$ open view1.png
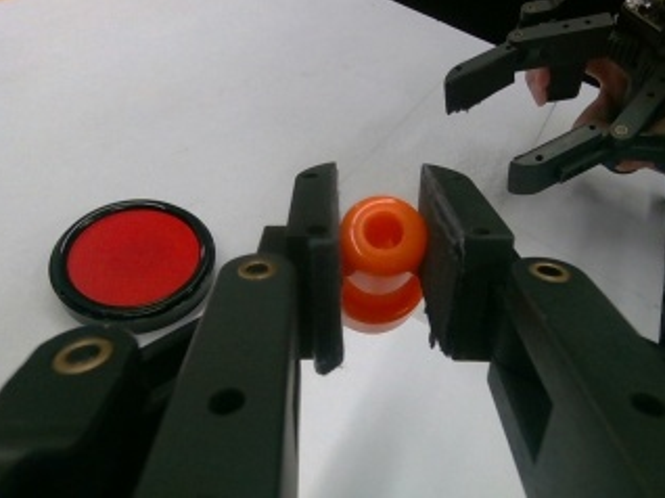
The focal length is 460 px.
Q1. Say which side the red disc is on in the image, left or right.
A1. left

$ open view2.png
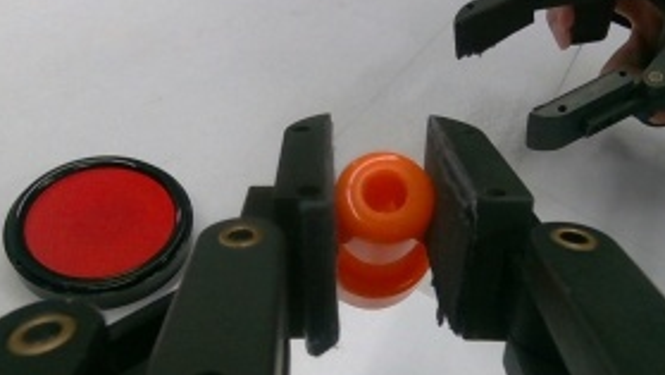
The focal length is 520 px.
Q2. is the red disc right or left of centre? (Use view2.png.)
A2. left

